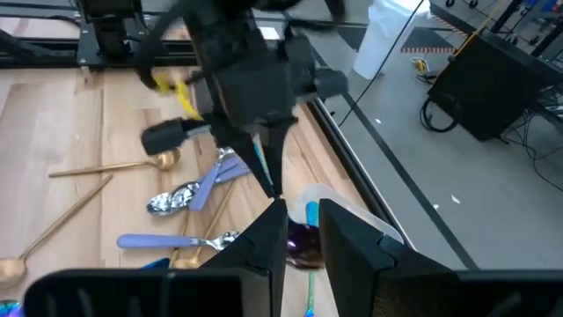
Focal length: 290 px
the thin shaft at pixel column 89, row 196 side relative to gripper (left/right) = Left.
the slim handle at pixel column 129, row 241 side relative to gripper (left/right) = Left.
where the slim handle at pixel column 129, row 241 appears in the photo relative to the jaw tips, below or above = Below.
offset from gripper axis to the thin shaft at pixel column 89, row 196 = 271 mm to the left / 126 mm down.
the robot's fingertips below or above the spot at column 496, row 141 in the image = Below.
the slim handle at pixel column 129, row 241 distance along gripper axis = 189 mm.
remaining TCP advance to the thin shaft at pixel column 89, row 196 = 245 mm.
